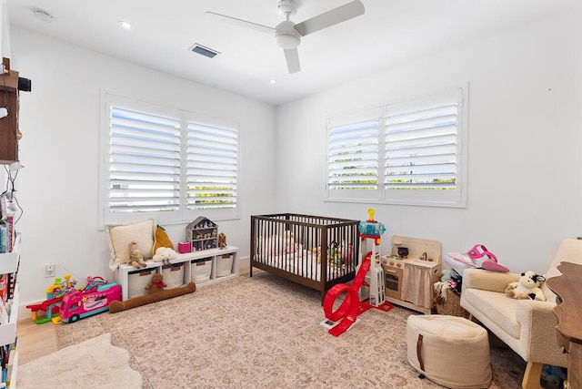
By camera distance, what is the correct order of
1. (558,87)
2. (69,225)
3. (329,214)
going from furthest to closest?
(329,214)
(69,225)
(558,87)

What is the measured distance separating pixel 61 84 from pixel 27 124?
520mm

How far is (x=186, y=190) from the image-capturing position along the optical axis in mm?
3781

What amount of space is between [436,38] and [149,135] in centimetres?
333

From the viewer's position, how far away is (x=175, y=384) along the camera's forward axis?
1.77m

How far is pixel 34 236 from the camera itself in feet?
8.82

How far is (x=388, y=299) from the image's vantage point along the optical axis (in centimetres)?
304

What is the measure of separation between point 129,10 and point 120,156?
60.8 inches

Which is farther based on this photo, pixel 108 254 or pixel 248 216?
pixel 248 216

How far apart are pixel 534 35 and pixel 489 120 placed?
29.9 inches

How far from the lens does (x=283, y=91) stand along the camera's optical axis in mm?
4199

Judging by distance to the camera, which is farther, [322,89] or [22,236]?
[322,89]

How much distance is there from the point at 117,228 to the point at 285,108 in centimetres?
309

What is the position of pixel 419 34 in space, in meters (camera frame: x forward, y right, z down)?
(2.59, 1.21, -1.50)

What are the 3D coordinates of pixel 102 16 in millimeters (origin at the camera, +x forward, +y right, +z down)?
(2412, -1649, -1549)

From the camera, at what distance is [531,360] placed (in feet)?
5.25

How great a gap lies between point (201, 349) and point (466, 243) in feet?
8.69

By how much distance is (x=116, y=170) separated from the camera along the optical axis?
318 cm

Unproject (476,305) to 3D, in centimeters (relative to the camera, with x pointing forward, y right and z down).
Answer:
(213, 143, 86)

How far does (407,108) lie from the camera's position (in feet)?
10.4

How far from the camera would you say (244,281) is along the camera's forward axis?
3771 millimetres

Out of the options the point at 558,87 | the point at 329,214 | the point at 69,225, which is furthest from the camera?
the point at 329,214

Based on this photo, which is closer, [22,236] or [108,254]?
[22,236]
